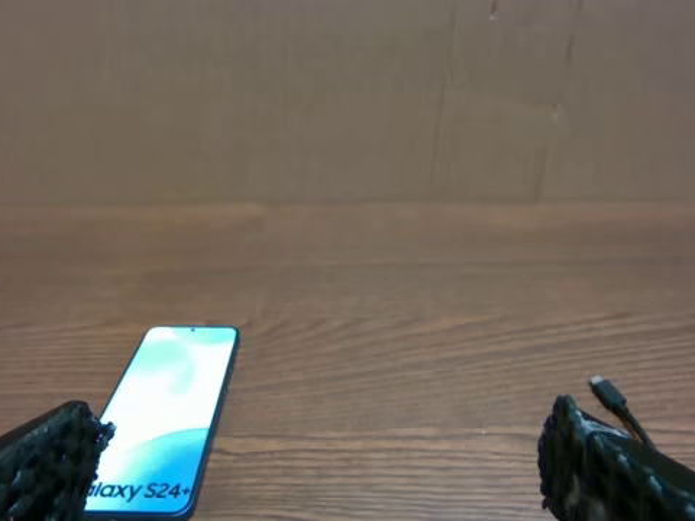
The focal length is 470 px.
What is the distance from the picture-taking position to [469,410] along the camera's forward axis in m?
0.32

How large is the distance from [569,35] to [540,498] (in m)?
0.51

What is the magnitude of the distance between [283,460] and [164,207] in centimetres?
41.7

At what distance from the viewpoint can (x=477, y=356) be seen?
0.37m

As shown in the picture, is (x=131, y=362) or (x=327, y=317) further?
(x=327, y=317)

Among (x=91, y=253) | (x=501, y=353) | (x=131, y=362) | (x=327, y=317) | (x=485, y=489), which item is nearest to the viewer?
(x=485, y=489)

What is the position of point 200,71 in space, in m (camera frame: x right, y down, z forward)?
(-0.171, -0.220, 0.539)

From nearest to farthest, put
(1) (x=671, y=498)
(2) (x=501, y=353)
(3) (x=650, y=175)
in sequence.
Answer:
(1) (x=671, y=498) → (2) (x=501, y=353) → (3) (x=650, y=175)

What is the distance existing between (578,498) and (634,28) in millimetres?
633

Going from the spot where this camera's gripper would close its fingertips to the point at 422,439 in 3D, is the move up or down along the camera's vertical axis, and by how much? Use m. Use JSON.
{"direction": "down", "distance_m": 0.078}

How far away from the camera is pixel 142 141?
0.57 m

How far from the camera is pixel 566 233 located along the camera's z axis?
1.827ft

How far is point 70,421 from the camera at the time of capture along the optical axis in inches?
3.27

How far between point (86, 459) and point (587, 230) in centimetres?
58.7

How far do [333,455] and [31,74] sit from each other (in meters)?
0.54

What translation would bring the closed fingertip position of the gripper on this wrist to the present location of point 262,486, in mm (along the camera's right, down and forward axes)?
(-43, 95, 169)

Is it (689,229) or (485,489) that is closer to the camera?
(485,489)

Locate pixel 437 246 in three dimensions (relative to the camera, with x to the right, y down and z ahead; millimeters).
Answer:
(98, -15, 520)

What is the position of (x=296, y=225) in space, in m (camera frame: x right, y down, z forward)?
(-0.062, -0.042, 0.558)

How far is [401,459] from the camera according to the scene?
0.929 feet

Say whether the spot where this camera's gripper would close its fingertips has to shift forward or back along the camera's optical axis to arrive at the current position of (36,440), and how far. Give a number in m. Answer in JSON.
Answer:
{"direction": "back", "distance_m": 0.021}

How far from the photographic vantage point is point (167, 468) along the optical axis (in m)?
0.26

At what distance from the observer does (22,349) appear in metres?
0.35

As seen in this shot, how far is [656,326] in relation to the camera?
0.41m

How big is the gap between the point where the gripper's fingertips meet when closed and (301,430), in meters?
0.22

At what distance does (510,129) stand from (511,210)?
102 mm

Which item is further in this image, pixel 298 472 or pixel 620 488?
pixel 298 472
